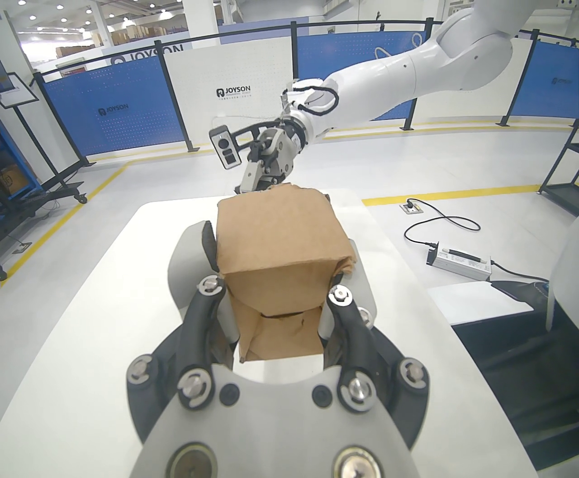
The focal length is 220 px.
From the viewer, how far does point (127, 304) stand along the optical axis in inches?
13.81

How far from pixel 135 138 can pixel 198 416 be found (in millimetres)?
3510

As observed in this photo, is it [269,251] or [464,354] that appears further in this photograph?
[464,354]

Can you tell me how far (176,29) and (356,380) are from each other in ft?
16.45

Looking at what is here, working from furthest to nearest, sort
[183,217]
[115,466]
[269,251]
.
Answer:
[183,217] → [115,466] → [269,251]

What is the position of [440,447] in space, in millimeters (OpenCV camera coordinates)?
(164, 205, 195)

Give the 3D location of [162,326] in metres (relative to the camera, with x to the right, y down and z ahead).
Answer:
(-0.171, 0.124, 0.319)

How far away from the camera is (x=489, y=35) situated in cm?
26.0

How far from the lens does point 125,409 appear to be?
23.6 cm

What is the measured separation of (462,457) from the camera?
18.6 centimetres

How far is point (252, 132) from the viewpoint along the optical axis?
396mm

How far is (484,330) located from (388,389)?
68.7cm

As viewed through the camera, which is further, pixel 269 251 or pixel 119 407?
pixel 119 407

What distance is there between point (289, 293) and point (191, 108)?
309.3 cm

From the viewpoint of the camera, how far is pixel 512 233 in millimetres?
1232

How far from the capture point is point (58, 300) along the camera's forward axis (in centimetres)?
113.0

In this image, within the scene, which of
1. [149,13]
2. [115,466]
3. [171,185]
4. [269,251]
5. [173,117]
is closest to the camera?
[269,251]

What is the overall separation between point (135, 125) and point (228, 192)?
5.997 feet

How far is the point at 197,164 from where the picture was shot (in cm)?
246.2

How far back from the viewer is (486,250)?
1.16m

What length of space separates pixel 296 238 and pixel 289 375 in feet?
0.71

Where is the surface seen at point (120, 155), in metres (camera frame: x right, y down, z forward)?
(-2.151, -1.201, 2.887)

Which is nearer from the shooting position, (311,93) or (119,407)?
(119,407)
